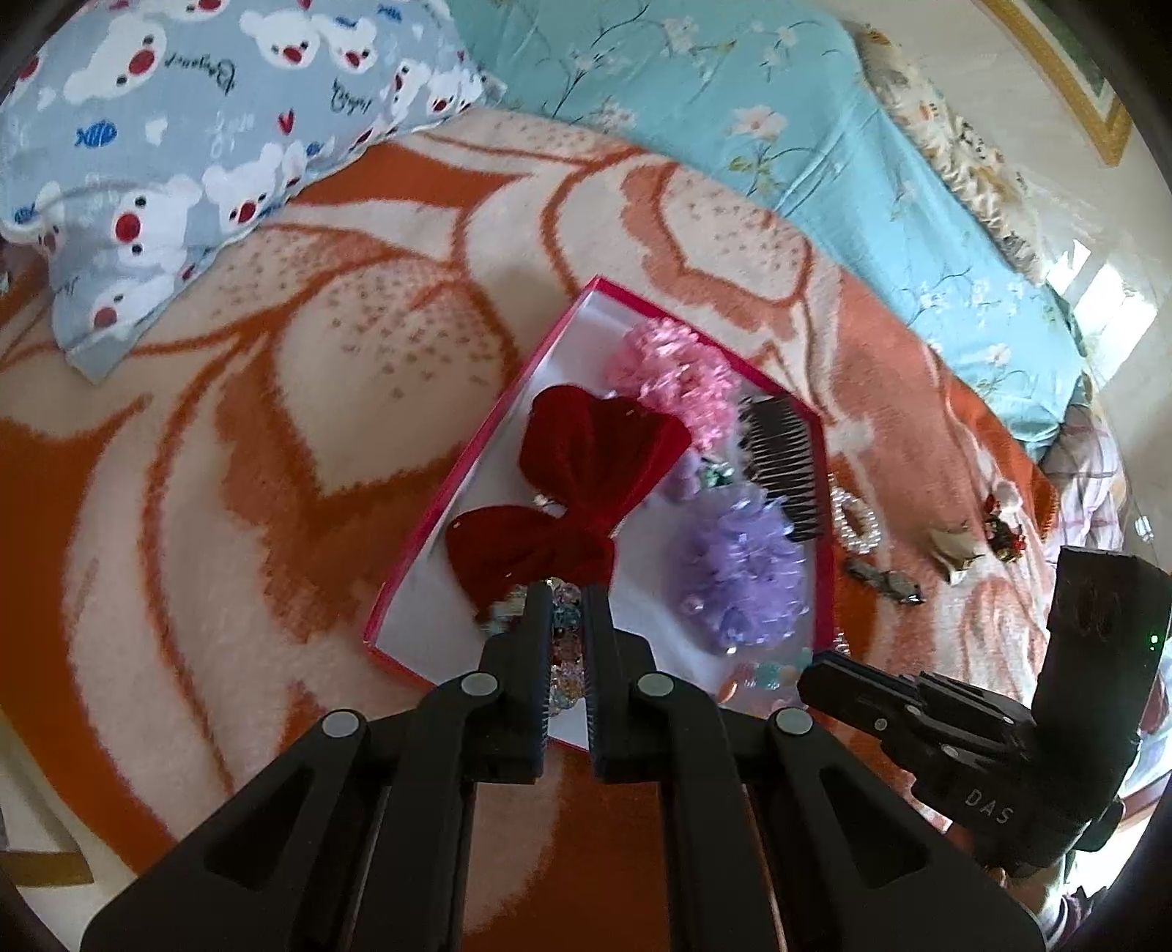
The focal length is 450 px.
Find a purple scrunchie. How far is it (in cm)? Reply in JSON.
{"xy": [742, 570], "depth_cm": 19.8}
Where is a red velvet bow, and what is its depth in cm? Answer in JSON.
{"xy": [592, 454], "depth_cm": 19.8}
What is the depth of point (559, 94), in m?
0.410
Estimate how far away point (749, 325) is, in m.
0.402
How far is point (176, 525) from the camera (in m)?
0.144
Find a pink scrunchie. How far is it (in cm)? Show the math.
Location: (661, 365)
Edges: (622, 338), (736, 420)
Size in the image = √((736 − 622)² + (420 − 338)²) = 140 px
Actual size ≈ 8.7 cm
Depth = focal length × actual size ÷ size in the image = 450 × 8.7 ÷ 140 = 28.0 cm
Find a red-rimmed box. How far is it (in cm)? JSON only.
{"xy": [421, 629], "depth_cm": 16.2}
